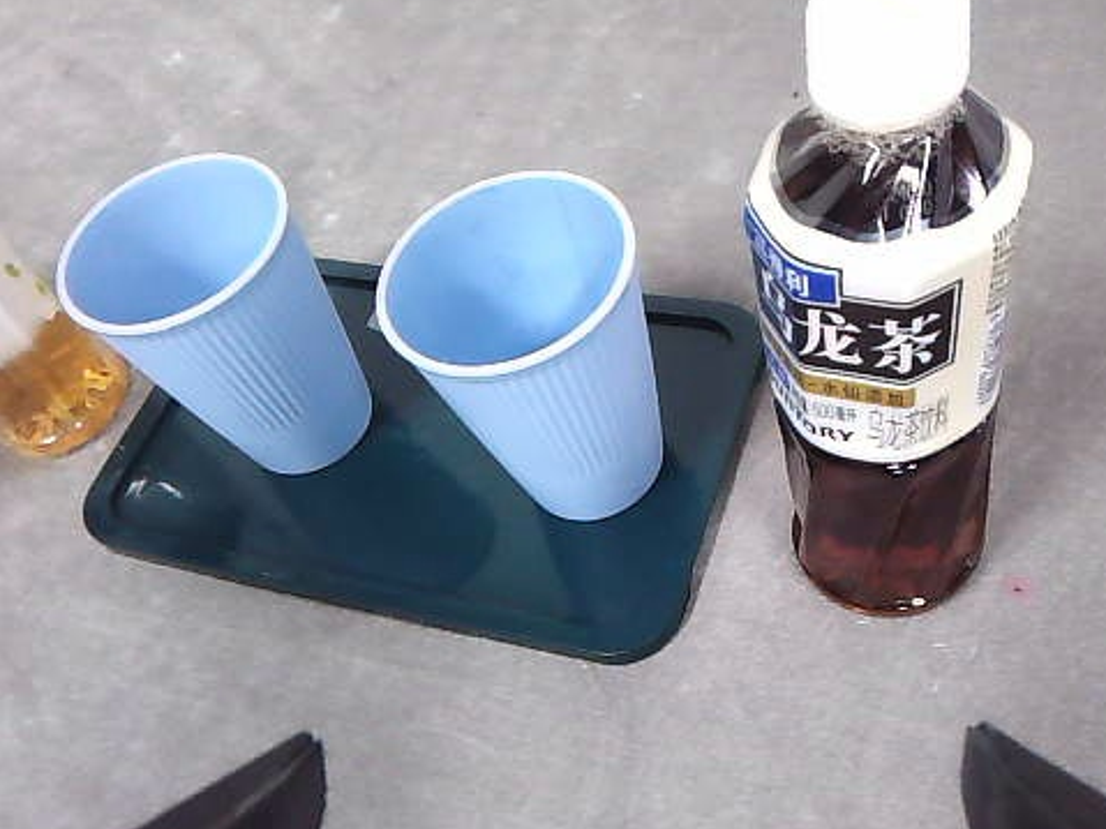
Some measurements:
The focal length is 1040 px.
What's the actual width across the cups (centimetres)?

7.5 cm

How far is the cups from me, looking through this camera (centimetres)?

34.3 cm

